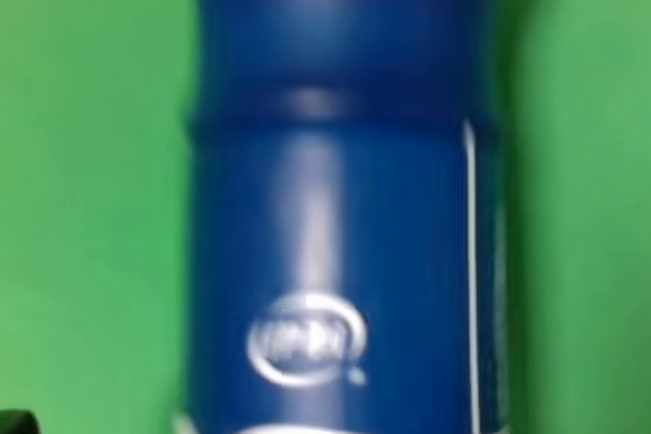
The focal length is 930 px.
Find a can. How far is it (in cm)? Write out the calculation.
Pixel: (343, 267)
Endpoints: (190, 235), (499, 235)
Span in pixels = 499 - 190 = 309 px
Actual span: about 4.4 cm
Depth = focal length * actual span / span in pixels = 930 * 4.4 / 309 = 13.2 cm
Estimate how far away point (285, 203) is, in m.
0.123
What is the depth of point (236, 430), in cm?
12.3
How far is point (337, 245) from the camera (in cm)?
12.2
